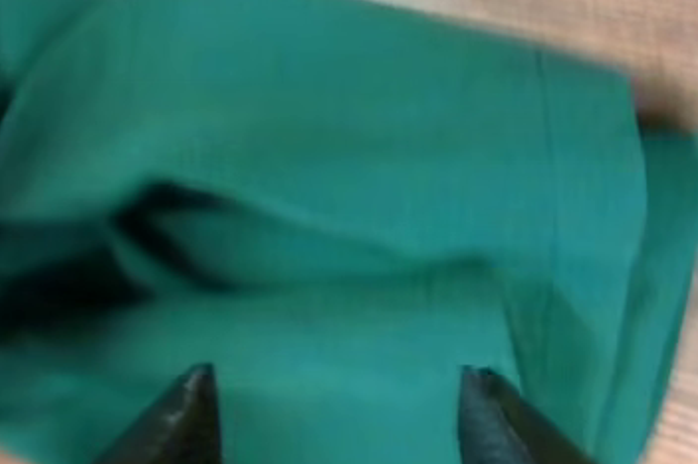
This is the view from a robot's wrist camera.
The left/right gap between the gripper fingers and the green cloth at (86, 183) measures 9.9 cm left.
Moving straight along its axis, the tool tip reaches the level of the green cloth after 13.7 cm.
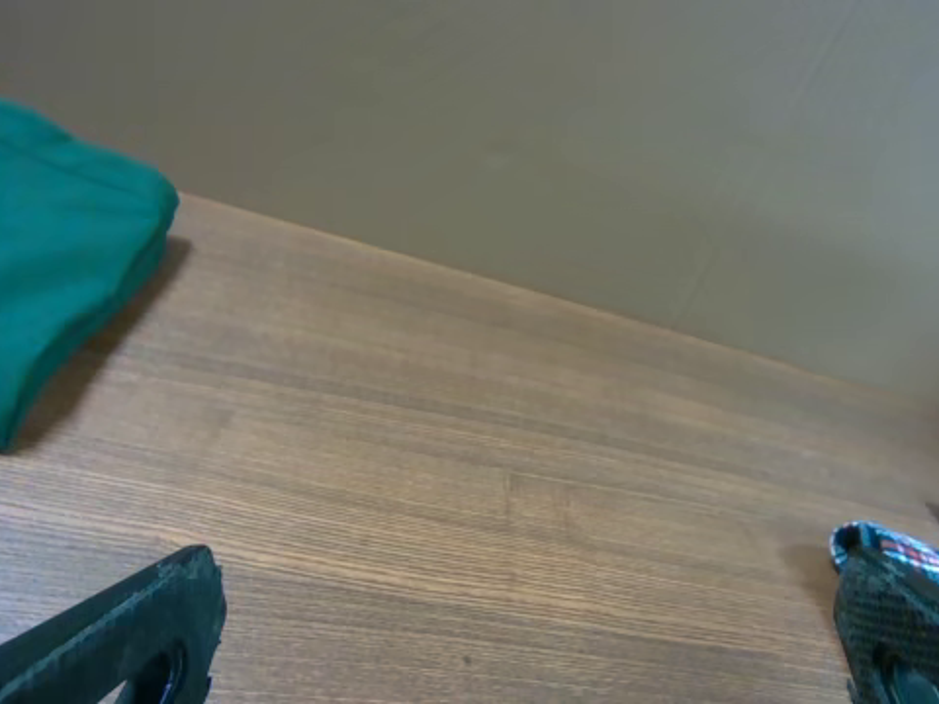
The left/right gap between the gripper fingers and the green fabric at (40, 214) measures 28.9 cm left.
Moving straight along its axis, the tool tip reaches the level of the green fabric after 29.4 cm.
